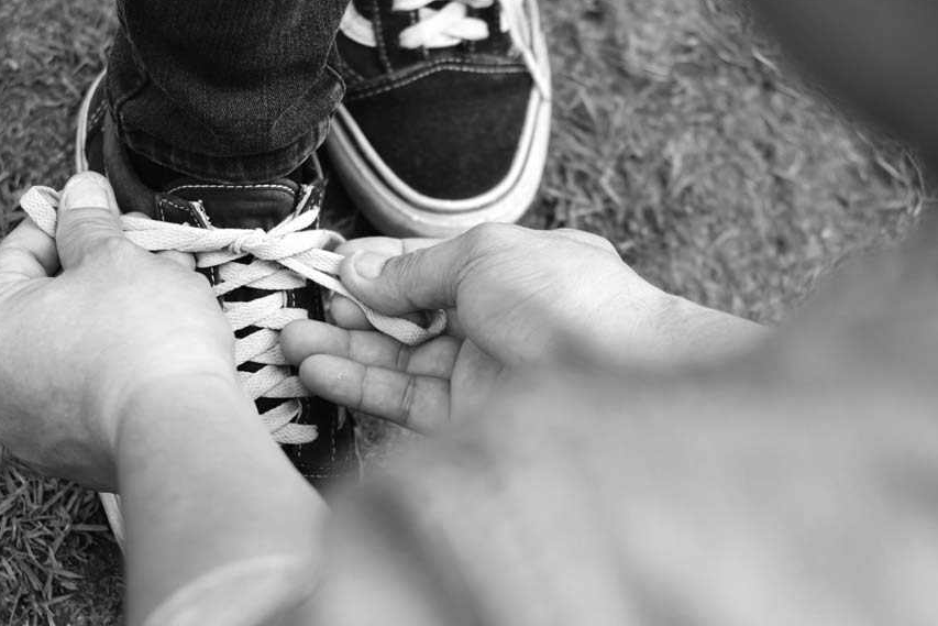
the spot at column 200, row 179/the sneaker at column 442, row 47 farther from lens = sneaker at column 442, row 47
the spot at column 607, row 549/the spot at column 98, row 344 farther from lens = spot at column 98, row 344
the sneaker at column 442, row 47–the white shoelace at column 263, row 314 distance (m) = 0.157
